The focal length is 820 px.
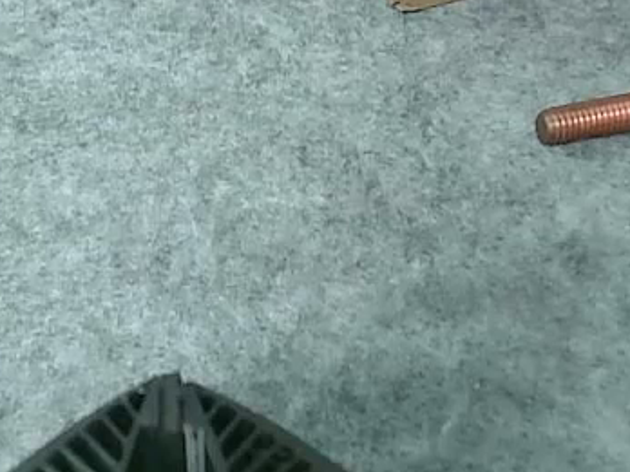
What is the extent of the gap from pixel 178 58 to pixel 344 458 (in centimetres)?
11.8

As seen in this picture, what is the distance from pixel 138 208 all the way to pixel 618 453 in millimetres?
122

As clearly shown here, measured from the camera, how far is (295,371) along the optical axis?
0.184 metres

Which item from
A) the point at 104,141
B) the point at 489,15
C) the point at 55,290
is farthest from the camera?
the point at 489,15

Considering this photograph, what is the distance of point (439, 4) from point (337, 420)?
0.127 m

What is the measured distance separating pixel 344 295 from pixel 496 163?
0.055 m

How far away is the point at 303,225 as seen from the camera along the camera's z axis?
202 mm

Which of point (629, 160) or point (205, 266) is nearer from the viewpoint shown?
point (205, 266)

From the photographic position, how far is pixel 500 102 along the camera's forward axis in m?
0.226

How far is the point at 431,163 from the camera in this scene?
214mm

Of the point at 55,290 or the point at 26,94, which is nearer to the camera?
the point at 55,290

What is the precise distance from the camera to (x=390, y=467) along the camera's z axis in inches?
6.89

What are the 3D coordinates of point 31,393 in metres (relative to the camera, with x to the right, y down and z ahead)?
(-0.063, 0.035, 0.176)

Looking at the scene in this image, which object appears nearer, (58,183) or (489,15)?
(58,183)

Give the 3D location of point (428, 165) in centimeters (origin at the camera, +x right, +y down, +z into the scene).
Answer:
(2.9, -1.8, 21.4)

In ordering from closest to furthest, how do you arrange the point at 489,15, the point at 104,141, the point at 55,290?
the point at 55,290
the point at 104,141
the point at 489,15

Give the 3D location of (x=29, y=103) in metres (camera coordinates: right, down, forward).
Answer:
(-0.077, -0.036, 0.215)

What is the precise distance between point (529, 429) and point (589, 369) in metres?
0.021

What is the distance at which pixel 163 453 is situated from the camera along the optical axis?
0.114 m

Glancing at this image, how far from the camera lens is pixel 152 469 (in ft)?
0.376

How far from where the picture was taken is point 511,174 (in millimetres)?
214

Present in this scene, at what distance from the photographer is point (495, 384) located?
0.186 metres

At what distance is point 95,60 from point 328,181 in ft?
0.245
